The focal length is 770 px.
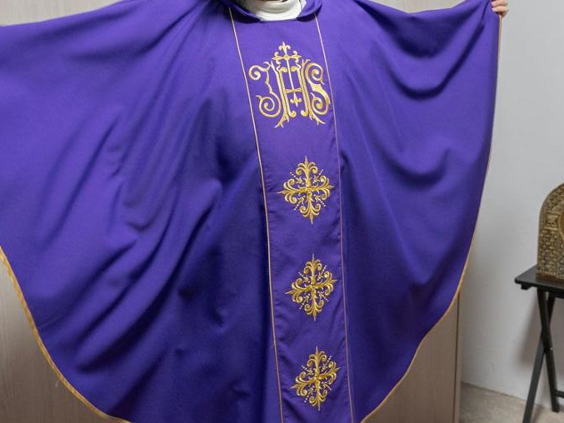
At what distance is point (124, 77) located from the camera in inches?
68.9

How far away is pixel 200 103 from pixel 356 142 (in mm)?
404

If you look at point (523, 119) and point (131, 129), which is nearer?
point (131, 129)

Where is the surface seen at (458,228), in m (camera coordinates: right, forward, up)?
(0.50, 2.15, -0.05)

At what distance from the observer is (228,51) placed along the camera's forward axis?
1783mm

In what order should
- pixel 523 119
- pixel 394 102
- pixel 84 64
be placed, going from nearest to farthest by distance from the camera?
pixel 84 64 < pixel 394 102 < pixel 523 119

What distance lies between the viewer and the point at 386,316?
2.06 m

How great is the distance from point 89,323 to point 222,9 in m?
0.78

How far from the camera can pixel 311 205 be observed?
6.00 ft

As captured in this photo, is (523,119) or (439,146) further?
(523,119)

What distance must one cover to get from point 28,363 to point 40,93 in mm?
1230

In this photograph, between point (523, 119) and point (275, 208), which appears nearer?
point (275, 208)

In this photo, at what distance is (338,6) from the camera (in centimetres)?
197

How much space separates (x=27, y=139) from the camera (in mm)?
1656

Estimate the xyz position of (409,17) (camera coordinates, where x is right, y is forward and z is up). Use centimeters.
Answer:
(35, 206, 53)

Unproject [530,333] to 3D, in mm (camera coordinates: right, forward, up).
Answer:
(1024, 3149, -503)

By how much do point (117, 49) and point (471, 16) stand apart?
103 cm

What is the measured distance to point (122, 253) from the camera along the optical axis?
171cm

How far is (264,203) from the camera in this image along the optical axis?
180 cm

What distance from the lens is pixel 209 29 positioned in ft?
5.91

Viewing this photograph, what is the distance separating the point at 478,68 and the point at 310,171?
689mm

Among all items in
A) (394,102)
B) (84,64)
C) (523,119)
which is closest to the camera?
(84,64)

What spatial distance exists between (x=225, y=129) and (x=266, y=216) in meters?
0.22
